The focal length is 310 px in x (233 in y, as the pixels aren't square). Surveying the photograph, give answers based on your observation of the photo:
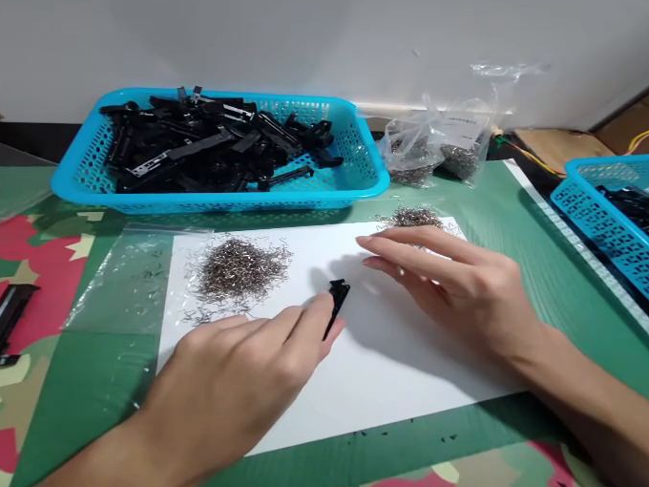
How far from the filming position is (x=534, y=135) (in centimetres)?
46.8

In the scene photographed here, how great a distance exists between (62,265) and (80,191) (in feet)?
0.272

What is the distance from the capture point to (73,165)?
0.810 feet

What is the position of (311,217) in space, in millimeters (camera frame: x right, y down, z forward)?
(-14, -37, 323)

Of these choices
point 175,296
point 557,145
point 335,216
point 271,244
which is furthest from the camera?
point 557,145

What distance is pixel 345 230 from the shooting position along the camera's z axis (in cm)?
31.8

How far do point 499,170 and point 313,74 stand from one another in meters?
0.305

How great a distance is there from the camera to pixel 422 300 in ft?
0.738

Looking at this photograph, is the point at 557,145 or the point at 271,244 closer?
the point at 271,244

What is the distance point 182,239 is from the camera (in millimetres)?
287

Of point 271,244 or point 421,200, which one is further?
point 421,200

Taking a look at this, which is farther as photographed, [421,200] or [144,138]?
[421,200]

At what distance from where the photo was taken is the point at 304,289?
0.922 ft

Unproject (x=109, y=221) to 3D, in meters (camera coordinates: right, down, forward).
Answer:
(-0.199, -0.029, 0.289)

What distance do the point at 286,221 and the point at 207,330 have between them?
0.157 metres

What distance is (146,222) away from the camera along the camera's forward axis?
29.4 cm

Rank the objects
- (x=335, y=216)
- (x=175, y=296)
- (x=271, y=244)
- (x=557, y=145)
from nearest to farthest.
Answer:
1. (x=175, y=296)
2. (x=271, y=244)
3. (x=335, y=216)
4. (x=557, y=145)

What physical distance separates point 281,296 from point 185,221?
134mm

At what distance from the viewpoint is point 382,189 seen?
289mm

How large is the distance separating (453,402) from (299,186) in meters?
0.285

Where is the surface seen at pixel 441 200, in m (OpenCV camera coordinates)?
(0.144, -0.070, 0.364)

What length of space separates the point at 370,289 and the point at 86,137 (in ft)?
1.025

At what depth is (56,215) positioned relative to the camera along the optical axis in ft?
0.939
